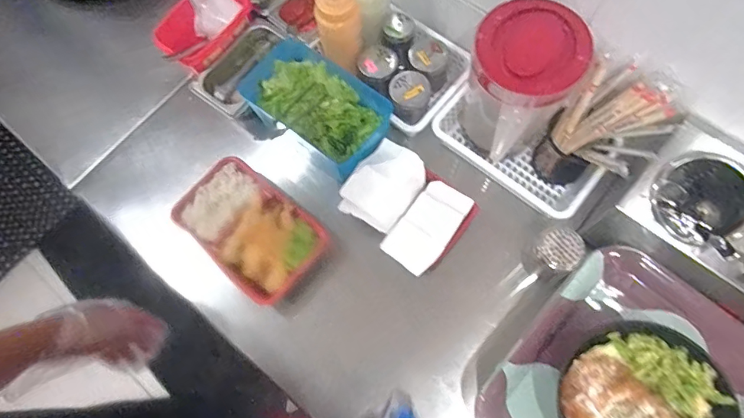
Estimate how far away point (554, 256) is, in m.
0.62
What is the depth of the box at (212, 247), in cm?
71.0
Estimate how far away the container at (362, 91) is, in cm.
71.1
